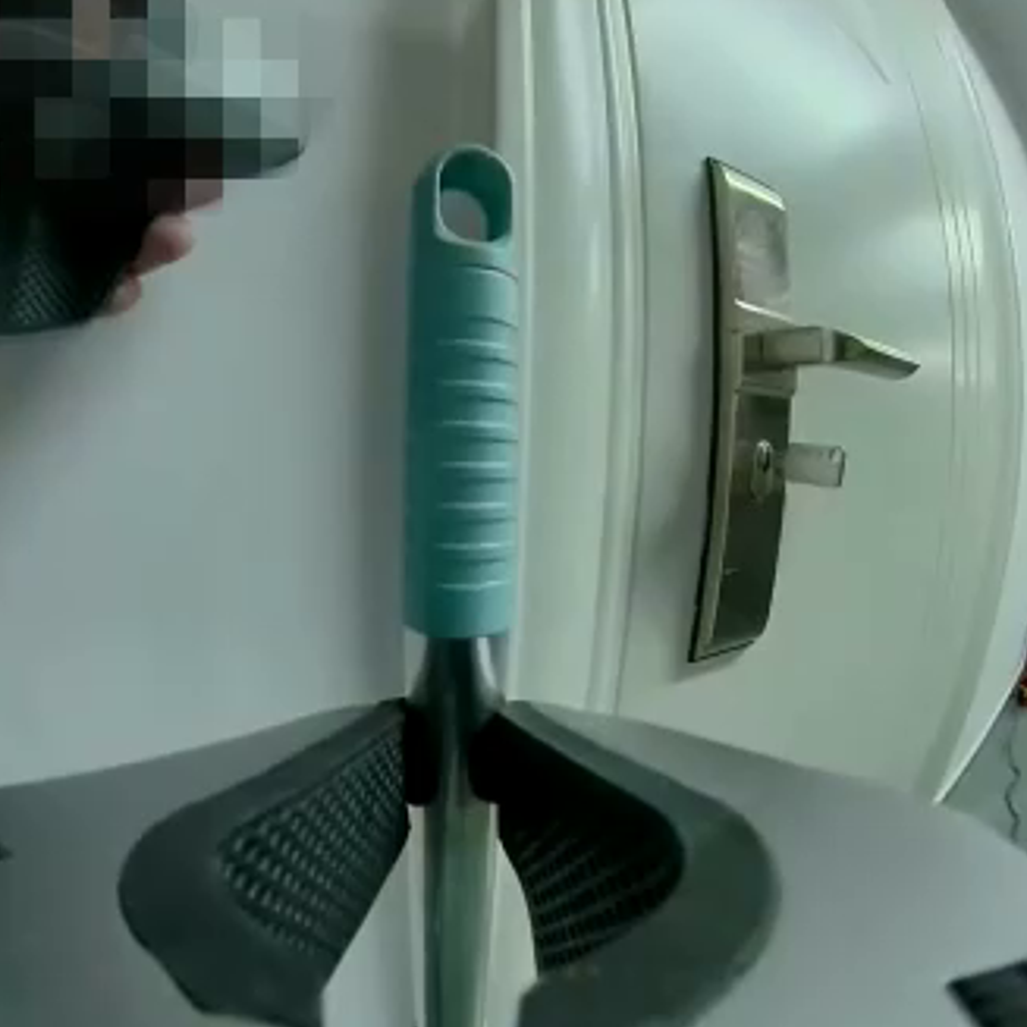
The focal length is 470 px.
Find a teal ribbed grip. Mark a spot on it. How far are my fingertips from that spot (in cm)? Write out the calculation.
Where the fingertips would meet: pixel (424, 685), depth ≈ 10.7 cm
Teal ribbed grip: pixel (460, 576), depth ≈ 9.6 cm
Forward = object depth - fingertip depth = 9.6 - 10.7 = -1.1 cm
Right of the fingertips ≈ 0.8 cm
Down from the fingertips ≈ -3.0 cm
Distance = √(forward² + right² + down²) = √((-1.1)² + 0.8² + (-3.0)²) = 3.3 cm
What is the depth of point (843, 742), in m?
0.416
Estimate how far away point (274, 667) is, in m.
0.196
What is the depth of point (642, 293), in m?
0.254
